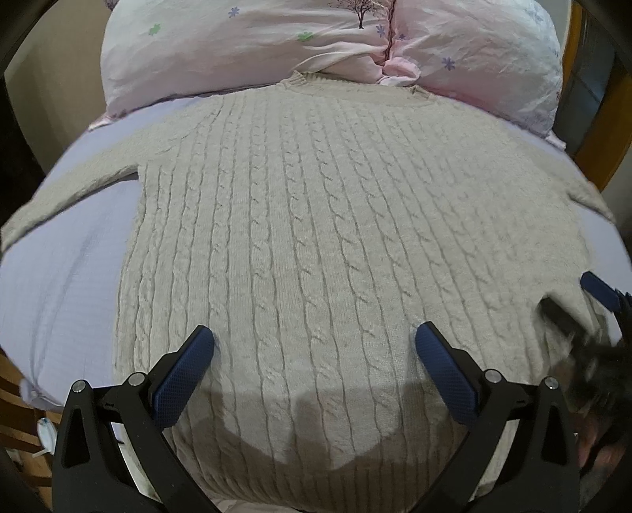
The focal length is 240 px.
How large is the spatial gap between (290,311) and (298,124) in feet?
0.606

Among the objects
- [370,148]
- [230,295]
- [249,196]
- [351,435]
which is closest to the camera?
[351,435]

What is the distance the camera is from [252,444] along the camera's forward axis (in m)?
0.084

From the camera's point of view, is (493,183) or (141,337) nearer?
(141,337)

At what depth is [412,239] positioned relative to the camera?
0.465ft

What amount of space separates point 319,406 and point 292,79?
1.198ft

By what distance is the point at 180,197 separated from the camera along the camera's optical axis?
156mm

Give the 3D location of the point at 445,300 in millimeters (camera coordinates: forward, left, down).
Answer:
(121, -73, 22)

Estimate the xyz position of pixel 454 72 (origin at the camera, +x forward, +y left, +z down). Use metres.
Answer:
(0.265, -0.233, -0.313)

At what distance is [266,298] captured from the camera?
121 millimetres

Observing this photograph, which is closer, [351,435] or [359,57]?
[351,435]

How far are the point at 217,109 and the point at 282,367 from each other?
28.6 cm

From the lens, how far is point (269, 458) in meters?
0.081

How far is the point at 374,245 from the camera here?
0.455 feet

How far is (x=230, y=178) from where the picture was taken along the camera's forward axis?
6.65 inches

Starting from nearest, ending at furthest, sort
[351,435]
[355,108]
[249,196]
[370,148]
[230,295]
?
[351,435] < [230,295] < [249,196] < [370,148] < [355,108]

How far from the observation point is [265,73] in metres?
0.276

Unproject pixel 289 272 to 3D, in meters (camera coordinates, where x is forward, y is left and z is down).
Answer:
(0.129, 0.013, 0.007)

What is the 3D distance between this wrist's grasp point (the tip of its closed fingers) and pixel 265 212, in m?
0.075

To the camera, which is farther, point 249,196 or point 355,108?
point 355,108

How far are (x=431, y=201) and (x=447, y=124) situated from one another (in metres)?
0.170

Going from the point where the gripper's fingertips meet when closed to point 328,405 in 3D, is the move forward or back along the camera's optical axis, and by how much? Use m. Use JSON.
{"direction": "back", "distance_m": 0.035}

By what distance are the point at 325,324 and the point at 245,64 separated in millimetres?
360

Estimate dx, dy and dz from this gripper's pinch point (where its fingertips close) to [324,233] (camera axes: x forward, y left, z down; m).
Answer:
(0.012, -0.006, -0.051)

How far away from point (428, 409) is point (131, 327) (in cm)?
16.3

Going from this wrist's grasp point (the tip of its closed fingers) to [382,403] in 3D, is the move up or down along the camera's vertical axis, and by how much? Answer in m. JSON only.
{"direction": "down", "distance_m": 0.031}

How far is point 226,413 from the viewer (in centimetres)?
9.1
